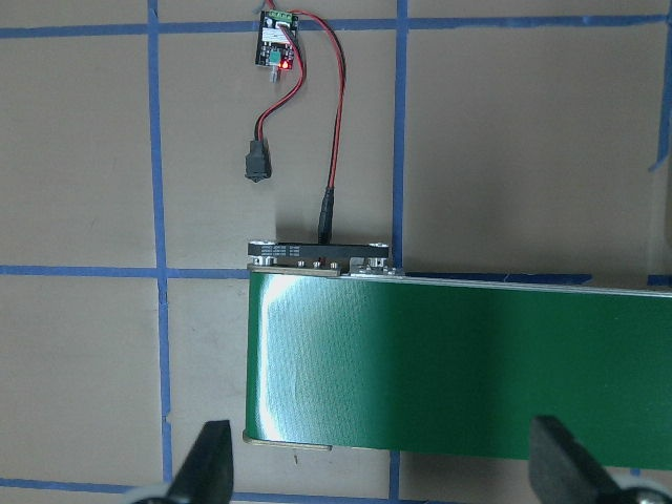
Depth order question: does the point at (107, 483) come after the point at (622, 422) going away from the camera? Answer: yep
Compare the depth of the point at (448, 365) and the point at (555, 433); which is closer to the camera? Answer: point at (555, 433)
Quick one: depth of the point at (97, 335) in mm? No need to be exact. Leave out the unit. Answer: 509
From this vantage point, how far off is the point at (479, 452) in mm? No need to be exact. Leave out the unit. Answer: 416
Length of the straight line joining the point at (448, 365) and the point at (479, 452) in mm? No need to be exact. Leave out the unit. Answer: 80
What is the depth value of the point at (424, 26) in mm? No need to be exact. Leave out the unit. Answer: 453
